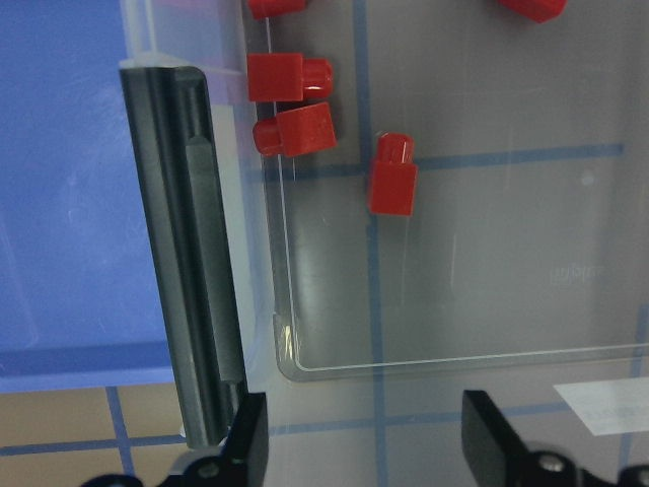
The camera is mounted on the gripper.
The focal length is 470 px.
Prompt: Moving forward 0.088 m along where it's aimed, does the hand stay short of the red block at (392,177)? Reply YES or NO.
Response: YES.

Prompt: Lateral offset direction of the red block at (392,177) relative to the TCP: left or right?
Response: right

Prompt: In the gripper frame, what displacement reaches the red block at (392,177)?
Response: 0.033 m to the right, 0.086 m up, 0.186 m forward.

